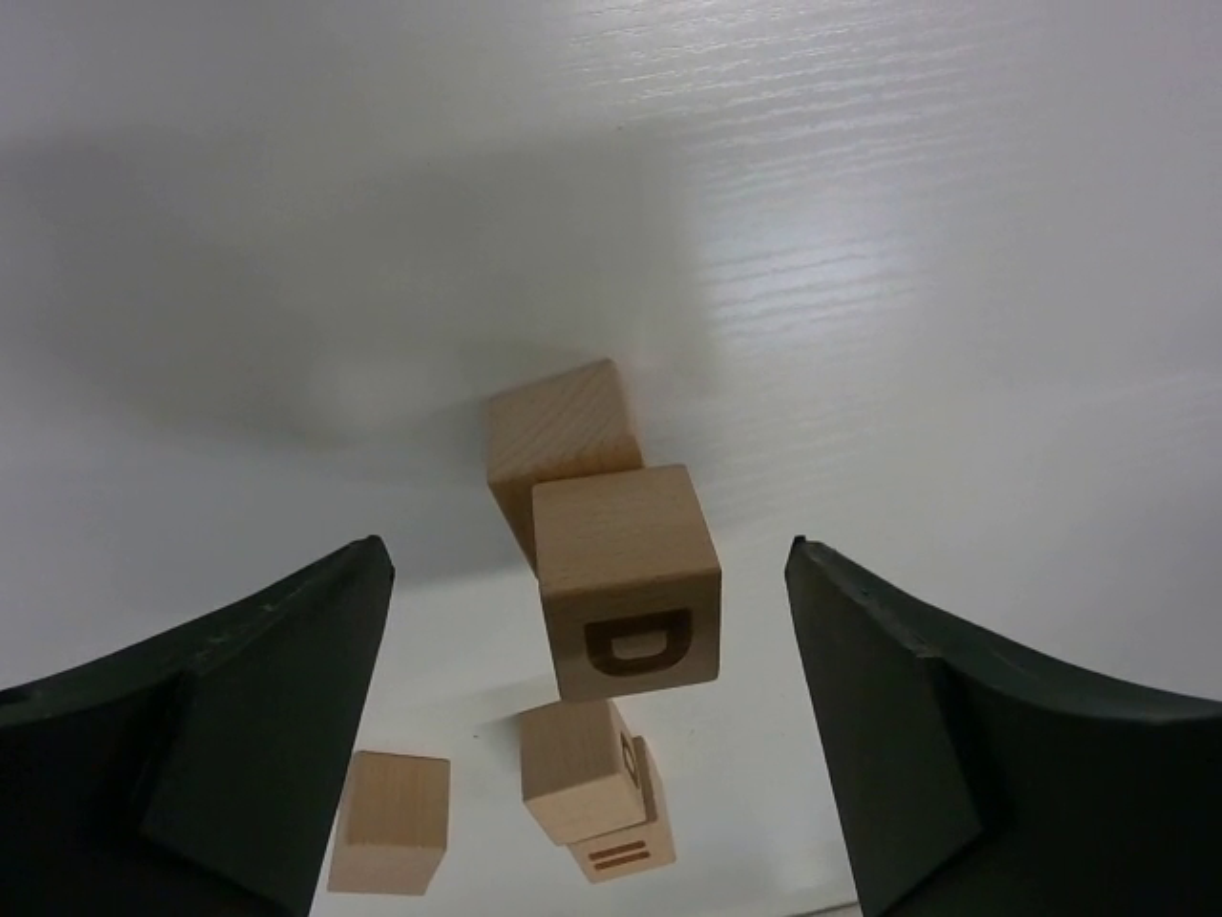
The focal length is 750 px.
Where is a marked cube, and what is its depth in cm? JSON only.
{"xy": [631, 572], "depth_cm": 11.8}
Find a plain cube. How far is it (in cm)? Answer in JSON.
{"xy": [583, 793], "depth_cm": 21.0}
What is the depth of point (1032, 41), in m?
0.134
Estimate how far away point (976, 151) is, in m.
0.145
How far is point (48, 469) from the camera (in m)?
0.157
